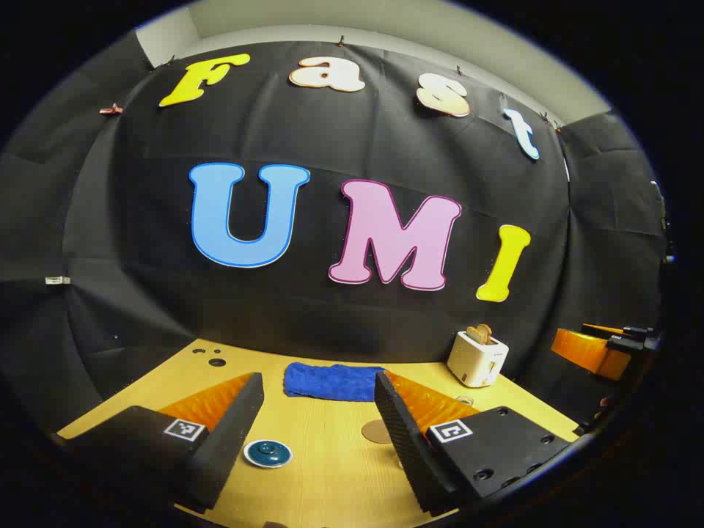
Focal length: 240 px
Input: I need to know which of the round brown coaster at (376, 431) and the folded blue cloth at (333, 381) is farther from the camera. Reply in plain English.
Output: The folded blue cloth is further.
Input: The point at (337, 349) — depth, in inches? Reply in plain English.
Output: The camera is 27 in from the point at (337, 349).
Input: I'd like the distance from the camera to the point at (482, 232). [inches] Reply in plain English.
Output: Close to 27 in.
Input: Need the closer of the point at (298, 161) and the point at (475, 314) to the camera. Reply in plain English.
Output: That would be the point at (298, 161).
